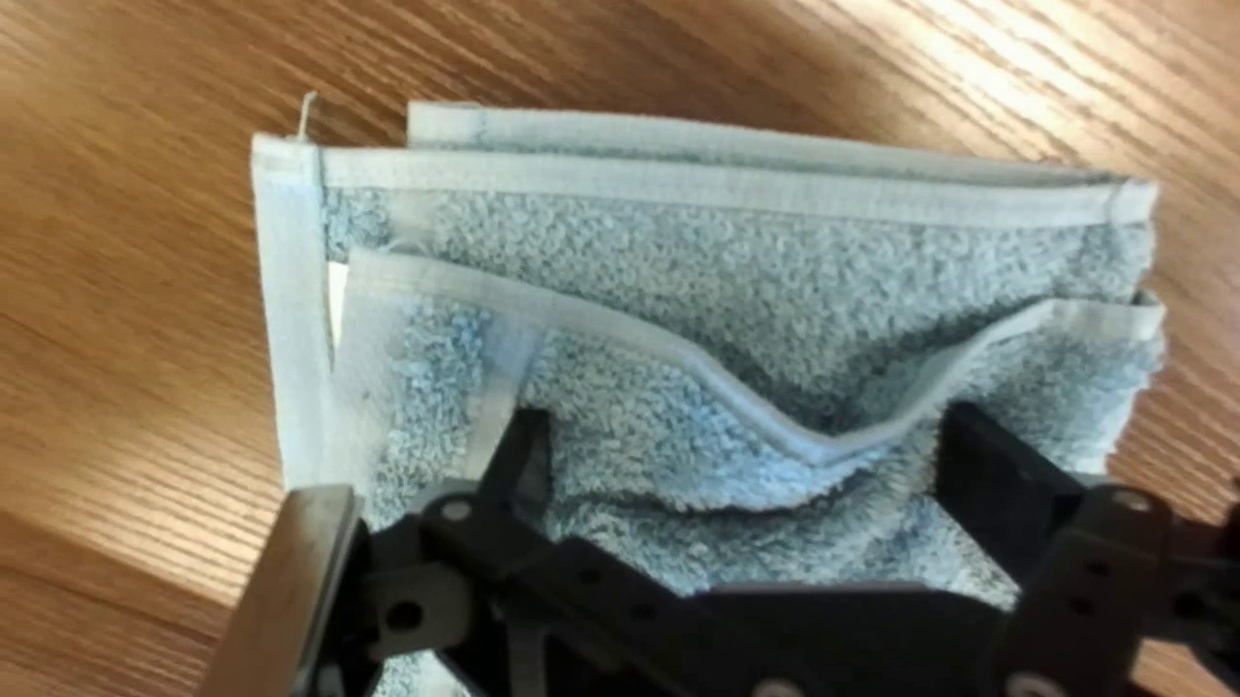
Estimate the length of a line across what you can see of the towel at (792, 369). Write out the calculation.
Actual span ≈ 17.7 cm
Edge pixels: (266, 308), (1129, 409)
Span in the image = sqrt((1129 - 266)^2 + (409 - 308)^2) = 869 px
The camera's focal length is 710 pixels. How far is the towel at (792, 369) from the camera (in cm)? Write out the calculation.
Depth = focal length * actual span / span in the image = 710 * 17.7 / 869 = 14.5 cm
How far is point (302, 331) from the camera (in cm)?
14.5
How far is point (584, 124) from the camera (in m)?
0.133
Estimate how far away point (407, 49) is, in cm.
13.4
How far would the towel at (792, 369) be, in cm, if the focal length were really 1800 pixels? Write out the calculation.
Depth = focal length * actual span / span in the image = 1800 * 17.7 / 869 = 36.7 cm
